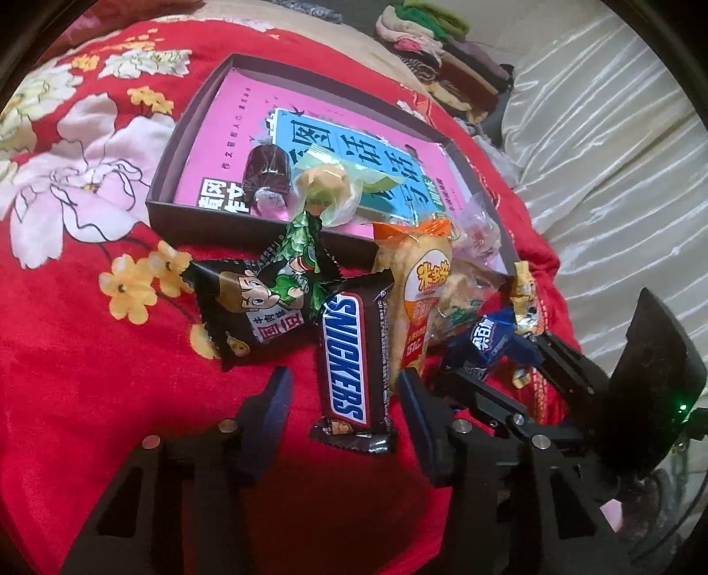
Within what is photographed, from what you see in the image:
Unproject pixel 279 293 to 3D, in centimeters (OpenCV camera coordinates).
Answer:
(-2.5, -0.3, 9.6)

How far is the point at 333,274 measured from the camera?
120 mm

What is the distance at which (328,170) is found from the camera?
141 millimetres

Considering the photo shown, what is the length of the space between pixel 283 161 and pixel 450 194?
0.214m

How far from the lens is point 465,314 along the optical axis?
15.0 centimetres

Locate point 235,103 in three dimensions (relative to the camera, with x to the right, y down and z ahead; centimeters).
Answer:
(-9.5, -16.8, 17.0)

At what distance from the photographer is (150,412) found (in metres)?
0.078

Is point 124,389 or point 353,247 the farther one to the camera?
point 353,247

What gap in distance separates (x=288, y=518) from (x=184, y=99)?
0.272 meters

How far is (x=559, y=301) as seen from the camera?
369 mm

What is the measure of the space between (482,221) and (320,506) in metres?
0.217

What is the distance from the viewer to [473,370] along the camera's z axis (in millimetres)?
132

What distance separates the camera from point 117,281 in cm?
8.1

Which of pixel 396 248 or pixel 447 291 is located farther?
pixel 447 291

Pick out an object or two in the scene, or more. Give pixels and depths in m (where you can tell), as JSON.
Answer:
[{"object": "brown cartoon packet", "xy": [248, 304], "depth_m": 0.093}, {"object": "white cloth", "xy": [597, 155]}, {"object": "blue packet", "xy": [486, 340], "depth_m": 0.131}, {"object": "orange rice-cracker pack", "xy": [421, 291], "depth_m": 0.113}, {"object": "dark wrapped sweet", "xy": [265, 170], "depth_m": 0.129}, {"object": "dark shallow box", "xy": [176, 146], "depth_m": 0.107}]

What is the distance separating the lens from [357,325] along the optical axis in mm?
110

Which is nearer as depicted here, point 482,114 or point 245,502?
point 245,502
